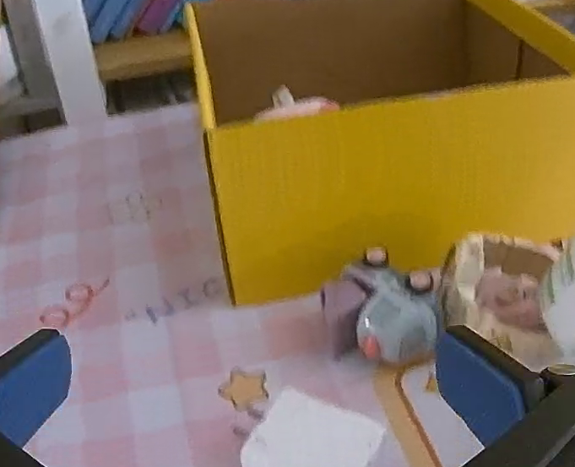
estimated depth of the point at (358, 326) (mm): 309
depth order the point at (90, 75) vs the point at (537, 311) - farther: point at (90, 75)
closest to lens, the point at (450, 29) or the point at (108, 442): point at (108, 442)
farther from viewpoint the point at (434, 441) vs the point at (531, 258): point at (531, 258)
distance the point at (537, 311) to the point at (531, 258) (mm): 45
